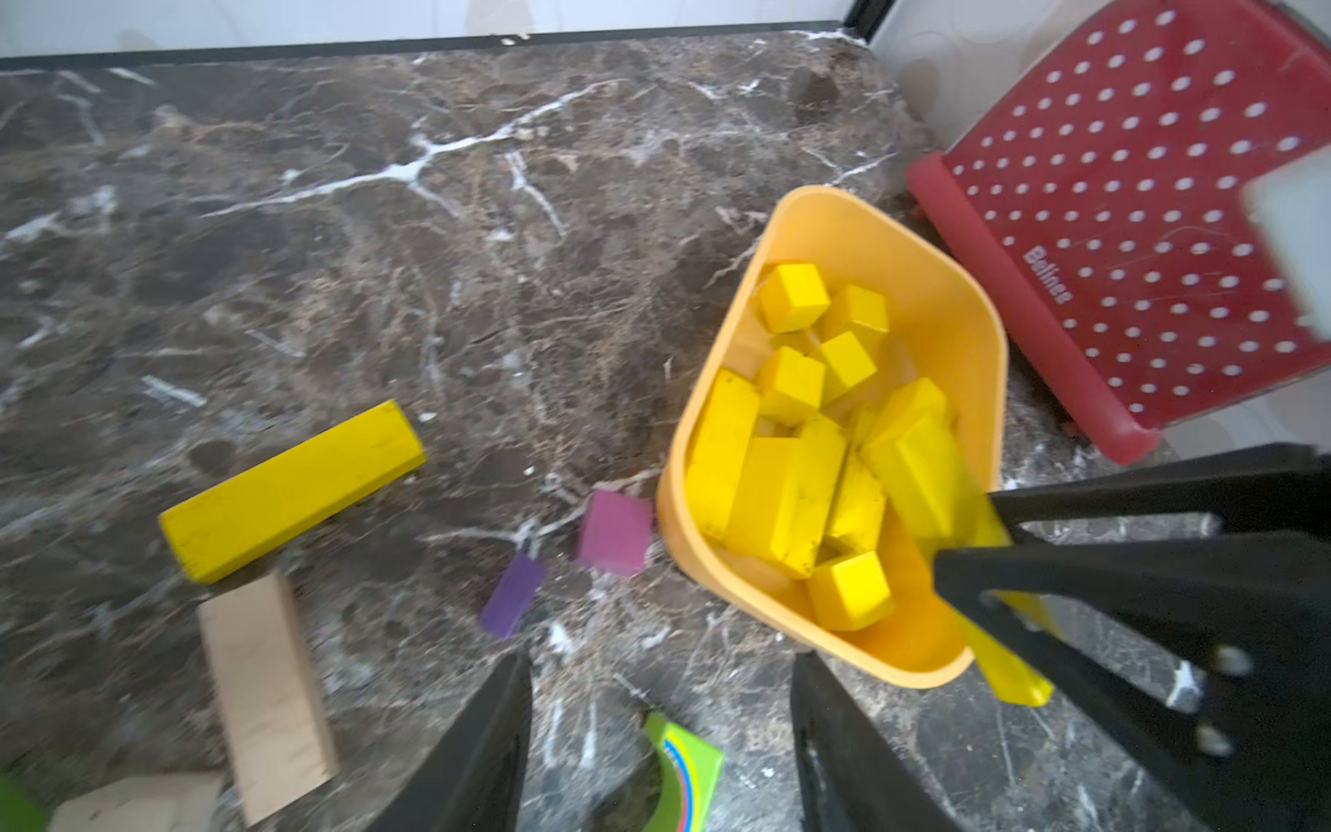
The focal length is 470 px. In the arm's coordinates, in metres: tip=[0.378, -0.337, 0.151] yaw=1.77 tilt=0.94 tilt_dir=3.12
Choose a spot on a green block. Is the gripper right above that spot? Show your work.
Green block: pixel (690, 760)
Going straight down, the gripper lands at: (575, 662)
Gap right in the image ≈ 0.045 m
Gap up in the image ≈ -0.034 m
Image right, in the arm's axes = (cos(yaw), sin(yaw)) = (cos(1.77), sin(1.77)) = (-0.198, 0.980)
Image up, in the arm's axes = (-sin(yaw), cos(yaw)) = (-0.980, -0.198)
Move = gap right × image right + gap up × image up = 0.045 × (-0.198, 0.980) + (-0.034) × (-0.980, -0.198) = (0.024, 0.051) m
Target = tip + move = (0.378, -0.337) + (0.024, 0.051) = (0.402, -0.286) m
Distance to move = √(0.024² + 0.051²) = 0.056 m
Lined up (within 0.02 m)? 0.056 ≥ 0.02, so no
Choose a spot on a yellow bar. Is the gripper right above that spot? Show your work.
Yellow bar: pixel (251, 512)
Going straight down, the gripper lands at: (575, 662)
Gap right in the image ≈ -0.136 m
Gap up in the image ≈ 0.053 m
Image right, in the arm's axes = (cos(yaw), sin(yaw)) = (cos(1.77), sin(1.77)) = (-0.198, 0.980)
Image up, in the arm's axes = (-sin(yaw), cos(yaw)) = (-0.980, -0.198)
Move = gap right × image right + gap up × image up = -0.136 × (-0.198, 0.980) + 0.053 × (-0.980, -0.198) = (-0.025, -0.144) m
Target = tip + move = (0.378, -0.337) + (-0.025, -0.144) = (0.353, -0.481) m
Distance to move = √((-0.025)² + (-0.144)²) = 0.146 m
Lined up (within 0.02 m)? 0.146 ≥ 0.02, so no
